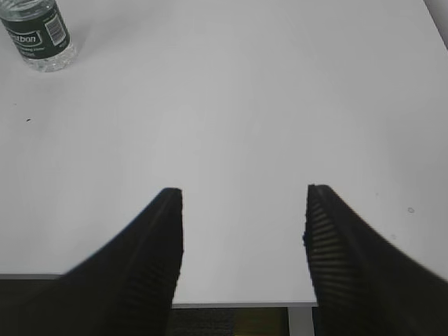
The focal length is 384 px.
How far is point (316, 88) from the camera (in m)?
0.500
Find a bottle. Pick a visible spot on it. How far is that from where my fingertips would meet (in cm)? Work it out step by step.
Where the fingertips would meet: at (246, 214), depth ≈ 12.1 cm
Bottle: at (36, 26), depth ≈ 43.1 cm
Ahead = object depth - fingertip depth = 43.1 - 12.1 = 31.0 cm
Right of the fingertips ≈ -23.7 cm
Down from the fingertips ≈ -14.5 cm
Distance = √(ahead² + right² + down²) = √(31.0² + (-23.7)² + (-14.5)²) = 41.6 cm
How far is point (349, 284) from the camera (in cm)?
8.1
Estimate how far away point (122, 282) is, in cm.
7.1
